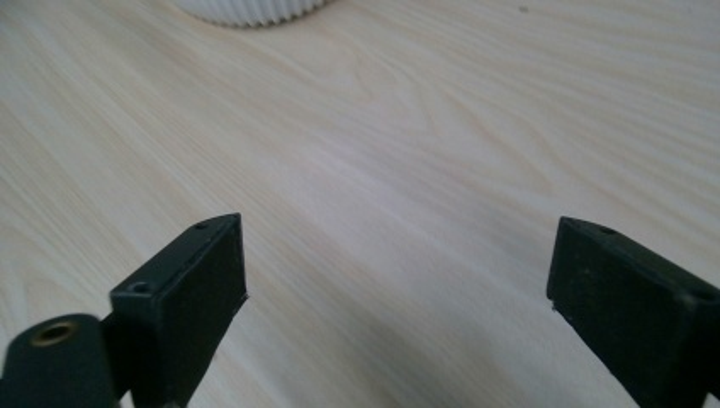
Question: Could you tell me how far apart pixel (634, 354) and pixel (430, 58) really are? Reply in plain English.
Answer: Best guess: 6.7 inches.

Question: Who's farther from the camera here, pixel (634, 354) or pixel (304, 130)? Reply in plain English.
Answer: Farther: pixel (304, 130)

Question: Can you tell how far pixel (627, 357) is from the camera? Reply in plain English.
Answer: It's 2.8 inches away.

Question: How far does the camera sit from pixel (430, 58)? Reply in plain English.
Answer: Pixel (430, 58) sits about 7.9 inches away.

